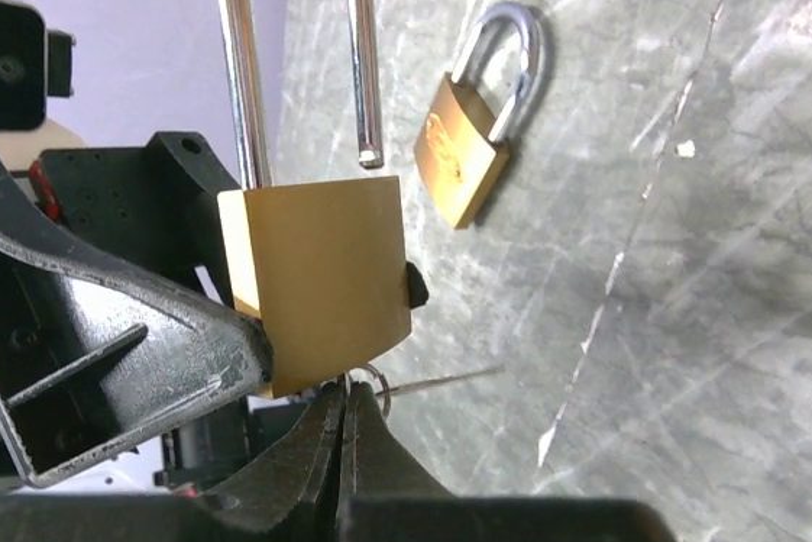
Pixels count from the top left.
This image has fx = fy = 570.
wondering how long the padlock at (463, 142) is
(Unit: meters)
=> Around 0.101 meters.
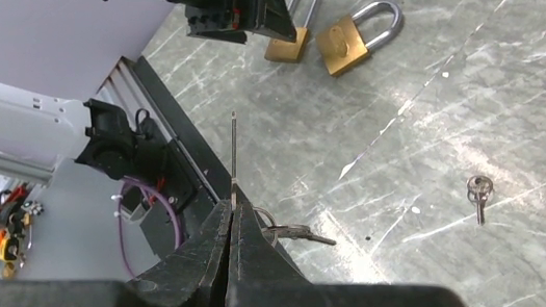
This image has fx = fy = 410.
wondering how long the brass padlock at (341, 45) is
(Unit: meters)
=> Around 0.102 meters.
